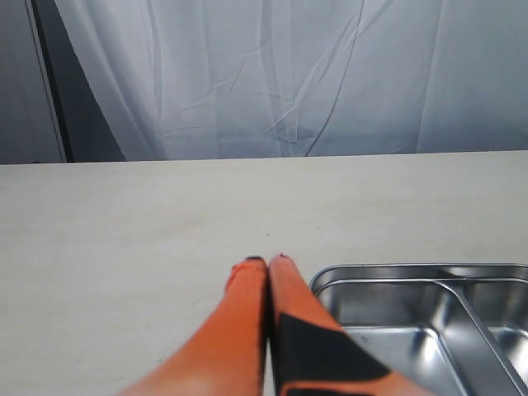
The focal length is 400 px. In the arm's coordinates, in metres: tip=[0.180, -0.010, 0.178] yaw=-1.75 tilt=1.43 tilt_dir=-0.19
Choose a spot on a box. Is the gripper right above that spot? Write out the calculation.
Box: at (396, 306)
Where the gripper would land: below the picture
Offset right in the picture ≈ 0.126 m
Offset up in the picture ≈ 0.170 m
Picture right, in the arm's axes = (cos(yaw), sin(yaw)) = (cos(-1.75), sin(-1.75)) = (-0.178, -0.984)
Picture up, in the arm's axes = (-sin(yaw), cos(yaw)) = (0.984, -0.178)
Move = offset right * picture right + offset up * picture up = 0.126 * (-0.178, -0.984) + 0.170 * (0.984, -0.178) = (0.145, -0.154) m
Target = tip + move = (0.180, -0.010) + (0.145, -0.154) = (0.325, -0.164) m
Distance to move = sqrt(0.145^2 + (-0.154)^2) = 0.212 m
Lined up (within 0.02 m)? 0.212 >= 0.02, so no
